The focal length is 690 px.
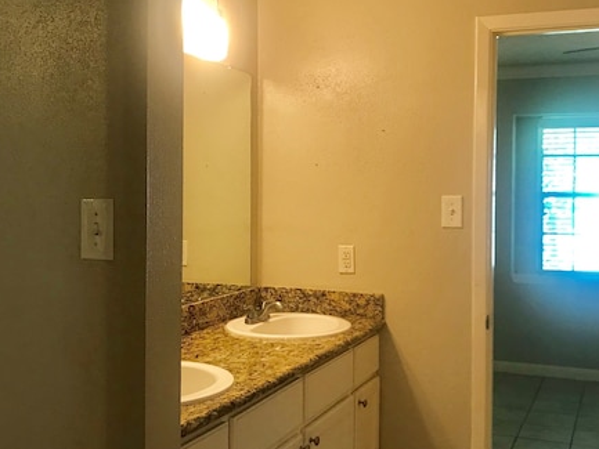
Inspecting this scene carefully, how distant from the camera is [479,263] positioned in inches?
99.4

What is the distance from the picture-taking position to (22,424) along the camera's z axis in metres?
1.31

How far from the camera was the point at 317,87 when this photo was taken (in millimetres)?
2764

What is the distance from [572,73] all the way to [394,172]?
2961mm

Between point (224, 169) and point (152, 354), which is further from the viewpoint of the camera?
point (224, 169)

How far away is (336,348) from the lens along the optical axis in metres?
2.26

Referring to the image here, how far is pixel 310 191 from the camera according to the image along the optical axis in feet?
9.21

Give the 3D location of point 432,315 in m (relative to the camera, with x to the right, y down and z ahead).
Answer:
(0.51, 0.35, 2.63)

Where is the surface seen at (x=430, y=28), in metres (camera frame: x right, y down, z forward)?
(0.49, -0.74, 2.57)

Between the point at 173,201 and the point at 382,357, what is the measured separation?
5.40 feet

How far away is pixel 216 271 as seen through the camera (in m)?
2.64

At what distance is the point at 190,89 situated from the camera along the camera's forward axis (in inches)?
97.0

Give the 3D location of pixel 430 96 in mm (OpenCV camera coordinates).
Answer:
(496, -486, 2584)

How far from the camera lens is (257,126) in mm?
2863

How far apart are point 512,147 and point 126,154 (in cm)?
442

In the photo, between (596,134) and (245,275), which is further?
(596,134)

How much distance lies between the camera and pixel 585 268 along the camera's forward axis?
4.98 m

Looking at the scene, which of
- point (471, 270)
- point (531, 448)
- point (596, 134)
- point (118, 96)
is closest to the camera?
point (118, 96)

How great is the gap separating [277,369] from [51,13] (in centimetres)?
111

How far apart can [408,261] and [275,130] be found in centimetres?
76

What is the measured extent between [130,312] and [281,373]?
77 centimetres

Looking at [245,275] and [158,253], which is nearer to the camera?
[158,253]

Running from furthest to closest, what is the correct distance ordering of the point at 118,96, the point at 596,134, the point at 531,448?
the point at 596,134
the point at 531,448
the point at 118,96
